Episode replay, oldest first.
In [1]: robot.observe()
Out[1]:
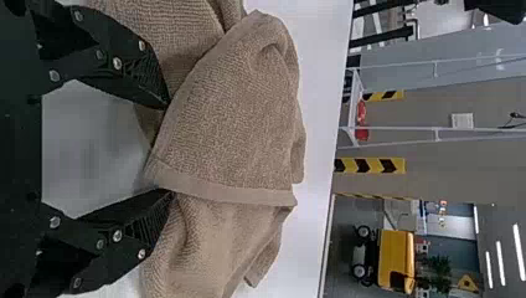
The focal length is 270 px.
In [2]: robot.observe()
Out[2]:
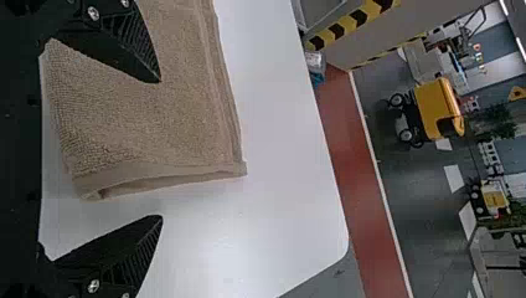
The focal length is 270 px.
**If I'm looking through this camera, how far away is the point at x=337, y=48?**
2.39 metres

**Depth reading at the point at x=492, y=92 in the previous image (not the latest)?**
1.87 metres

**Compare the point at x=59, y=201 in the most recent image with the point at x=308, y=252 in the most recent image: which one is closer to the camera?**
The point at x=59, y=201 in the most recent image

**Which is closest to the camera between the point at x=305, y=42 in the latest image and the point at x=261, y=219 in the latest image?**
The point at x=261, y=219 in the latest image

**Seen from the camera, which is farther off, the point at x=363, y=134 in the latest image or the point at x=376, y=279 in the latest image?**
The point at x=363, y=134 in the latest image

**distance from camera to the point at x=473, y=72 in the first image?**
2.08 metres

